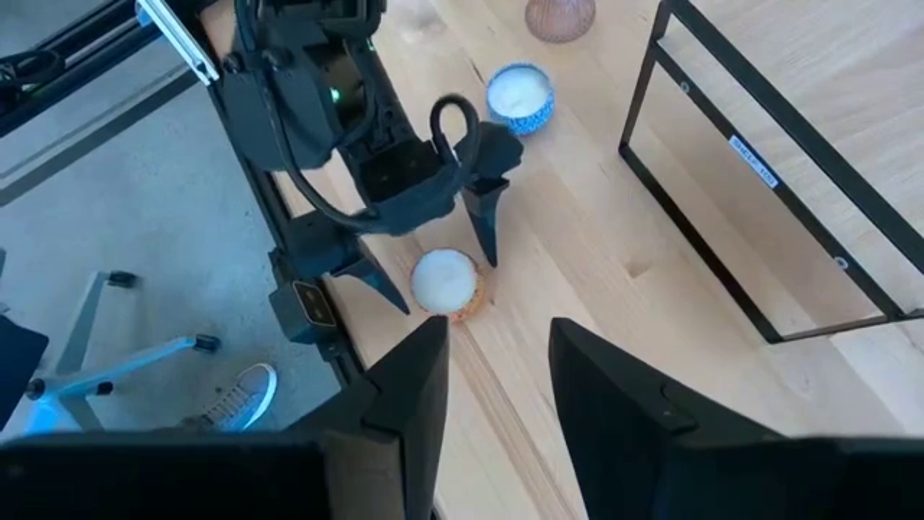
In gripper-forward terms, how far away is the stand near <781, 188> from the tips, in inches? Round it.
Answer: Close to 6 in.
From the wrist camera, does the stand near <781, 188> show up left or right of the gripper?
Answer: Right, no doubt.
